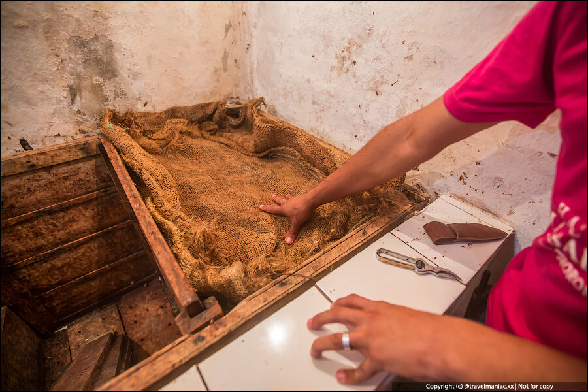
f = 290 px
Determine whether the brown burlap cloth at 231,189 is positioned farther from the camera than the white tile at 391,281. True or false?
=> true
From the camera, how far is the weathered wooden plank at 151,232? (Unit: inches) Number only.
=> 28.3
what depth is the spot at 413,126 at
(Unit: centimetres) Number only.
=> 61.8
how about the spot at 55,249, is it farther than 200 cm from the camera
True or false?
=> false
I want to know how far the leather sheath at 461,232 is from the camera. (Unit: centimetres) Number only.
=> 72.5
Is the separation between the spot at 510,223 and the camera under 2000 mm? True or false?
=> true
